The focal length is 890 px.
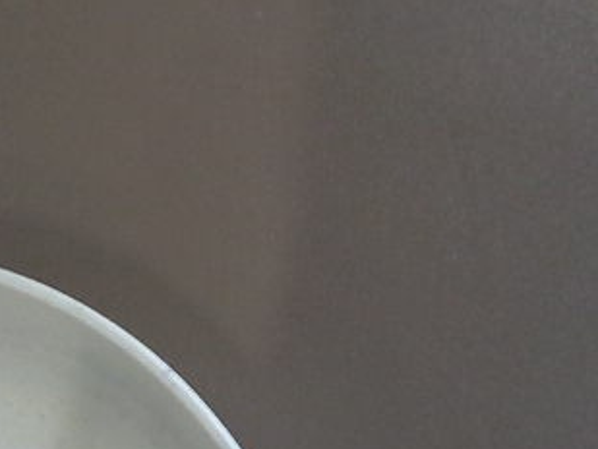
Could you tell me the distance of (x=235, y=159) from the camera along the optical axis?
0.193m

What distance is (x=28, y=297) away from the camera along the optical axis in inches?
6.91

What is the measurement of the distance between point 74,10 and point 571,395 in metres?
0.135

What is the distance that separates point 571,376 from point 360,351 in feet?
0.139

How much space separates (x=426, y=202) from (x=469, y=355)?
0.108 ft

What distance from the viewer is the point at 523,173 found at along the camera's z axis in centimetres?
18.6

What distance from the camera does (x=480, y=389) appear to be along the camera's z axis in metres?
0.178

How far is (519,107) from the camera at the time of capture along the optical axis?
0.189 meters

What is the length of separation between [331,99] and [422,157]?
0.023 metres

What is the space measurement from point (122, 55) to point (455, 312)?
3.61 inches

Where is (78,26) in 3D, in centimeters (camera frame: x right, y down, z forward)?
(-4.9, -4.4, 20.3)

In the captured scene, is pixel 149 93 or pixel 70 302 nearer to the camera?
pixel 70 302

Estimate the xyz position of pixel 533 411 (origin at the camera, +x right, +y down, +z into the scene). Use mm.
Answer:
(47, 37, 177)

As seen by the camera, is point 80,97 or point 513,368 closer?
point 513,368

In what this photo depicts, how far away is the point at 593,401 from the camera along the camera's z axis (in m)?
0.176

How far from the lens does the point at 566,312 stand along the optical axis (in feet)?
0.590

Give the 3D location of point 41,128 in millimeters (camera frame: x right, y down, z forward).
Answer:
(-57, -21, 200)

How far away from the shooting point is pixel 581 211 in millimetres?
184

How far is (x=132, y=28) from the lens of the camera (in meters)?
0.202

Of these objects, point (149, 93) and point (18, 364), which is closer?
point (18, 364)
